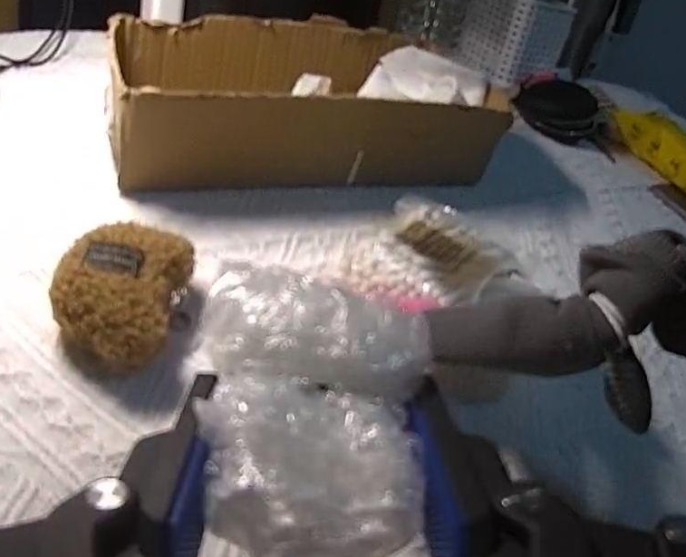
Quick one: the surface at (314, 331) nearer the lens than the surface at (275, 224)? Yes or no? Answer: yes
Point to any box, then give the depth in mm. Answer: (304, 122), 302 millimeters
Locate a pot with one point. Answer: not in view
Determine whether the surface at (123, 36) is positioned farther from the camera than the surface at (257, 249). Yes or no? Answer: yes
